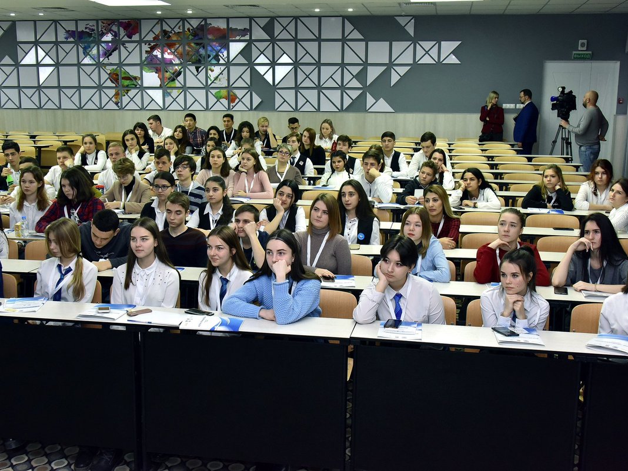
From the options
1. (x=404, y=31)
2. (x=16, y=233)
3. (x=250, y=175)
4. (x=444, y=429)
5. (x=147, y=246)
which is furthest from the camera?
(x=404, y=31)

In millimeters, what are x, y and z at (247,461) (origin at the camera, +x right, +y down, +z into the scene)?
(-331, 1121, 3133)

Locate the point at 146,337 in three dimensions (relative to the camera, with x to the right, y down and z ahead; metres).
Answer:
(-0.83, 0.50, 3.11)

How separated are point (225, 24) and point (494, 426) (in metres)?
12.9

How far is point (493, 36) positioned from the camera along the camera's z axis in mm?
13449

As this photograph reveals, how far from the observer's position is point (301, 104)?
14380 millimetres

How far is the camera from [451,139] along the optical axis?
1400 cm

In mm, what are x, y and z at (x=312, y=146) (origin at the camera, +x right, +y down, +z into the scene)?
(-24, -1421, 10071)

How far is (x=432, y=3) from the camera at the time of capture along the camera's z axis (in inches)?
466

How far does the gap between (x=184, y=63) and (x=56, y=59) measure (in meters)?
3.14

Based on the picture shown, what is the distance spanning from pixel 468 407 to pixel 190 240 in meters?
2.67

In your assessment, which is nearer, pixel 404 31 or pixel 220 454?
pixel 220 454

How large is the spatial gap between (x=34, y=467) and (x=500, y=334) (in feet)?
8.09

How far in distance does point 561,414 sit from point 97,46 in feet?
47.0

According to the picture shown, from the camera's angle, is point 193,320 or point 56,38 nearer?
point 193,320

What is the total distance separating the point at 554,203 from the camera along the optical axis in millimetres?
6988

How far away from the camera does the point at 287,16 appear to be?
13.9 metres

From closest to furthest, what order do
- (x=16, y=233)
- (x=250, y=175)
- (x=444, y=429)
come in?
1. (x=444, y=429)
2. (x=16, y=233)
3. (x=250, y=175)

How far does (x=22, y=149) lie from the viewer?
39.8 ft

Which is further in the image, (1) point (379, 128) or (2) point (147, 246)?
(1) point (379, 128)

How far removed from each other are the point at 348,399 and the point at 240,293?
914 mm

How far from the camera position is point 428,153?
9108mm

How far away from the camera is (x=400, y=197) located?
720cm
